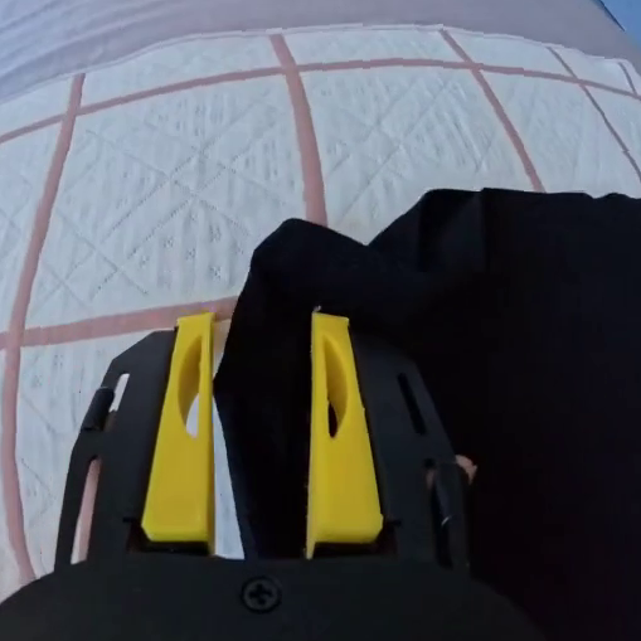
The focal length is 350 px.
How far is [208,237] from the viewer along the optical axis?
18.6 centimetres

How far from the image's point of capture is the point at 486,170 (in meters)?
0.231

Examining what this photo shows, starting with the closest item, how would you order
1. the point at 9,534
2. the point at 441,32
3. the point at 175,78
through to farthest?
the point at 9,534
the point at 175,78
the point at 441,32

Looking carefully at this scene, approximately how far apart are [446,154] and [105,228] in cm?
23.1

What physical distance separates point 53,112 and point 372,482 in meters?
0.339

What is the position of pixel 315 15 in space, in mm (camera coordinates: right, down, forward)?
(12, -306, 282)

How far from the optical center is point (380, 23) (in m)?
0.287

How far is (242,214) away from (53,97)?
0.230 m

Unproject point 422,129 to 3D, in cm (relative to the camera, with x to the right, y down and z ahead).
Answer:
(7.9, -13.7, 23.5)

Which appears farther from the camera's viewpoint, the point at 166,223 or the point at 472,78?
the point at 472,78

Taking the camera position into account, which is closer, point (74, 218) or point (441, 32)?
point (74, 218)

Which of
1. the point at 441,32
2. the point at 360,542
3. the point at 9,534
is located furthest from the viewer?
the point at 441,32

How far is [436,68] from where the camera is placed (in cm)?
26.7

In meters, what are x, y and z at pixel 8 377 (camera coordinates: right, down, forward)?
(-0.172, 0.032, 0.145)

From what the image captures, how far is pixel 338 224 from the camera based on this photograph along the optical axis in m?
0.199

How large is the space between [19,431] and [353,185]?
0.240 meters

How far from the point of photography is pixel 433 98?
25.0 centimetres

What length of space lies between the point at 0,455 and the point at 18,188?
0.187 m

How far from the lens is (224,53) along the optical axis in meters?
0.243

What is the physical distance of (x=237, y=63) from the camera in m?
0.239

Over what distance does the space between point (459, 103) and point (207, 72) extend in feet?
0.672

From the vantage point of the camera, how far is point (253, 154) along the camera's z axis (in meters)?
0.208

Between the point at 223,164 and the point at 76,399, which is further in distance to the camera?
the point at 223,164
